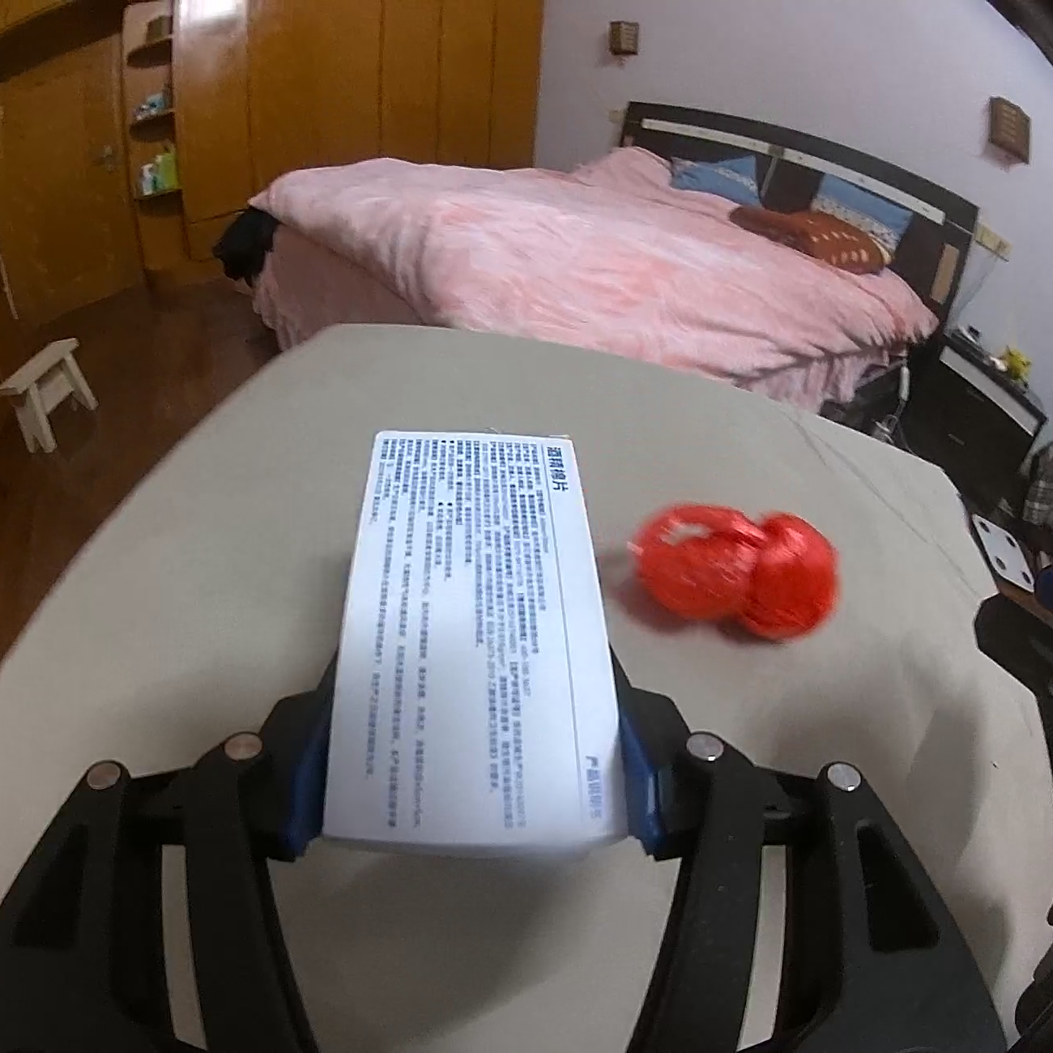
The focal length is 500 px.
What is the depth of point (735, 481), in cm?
25.8
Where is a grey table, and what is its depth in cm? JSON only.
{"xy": [164, 584], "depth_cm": 19.4}
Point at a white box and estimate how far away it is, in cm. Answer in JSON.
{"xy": [471, 633], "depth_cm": 9.6}
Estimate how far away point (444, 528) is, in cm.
11.1
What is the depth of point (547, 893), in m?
0.118
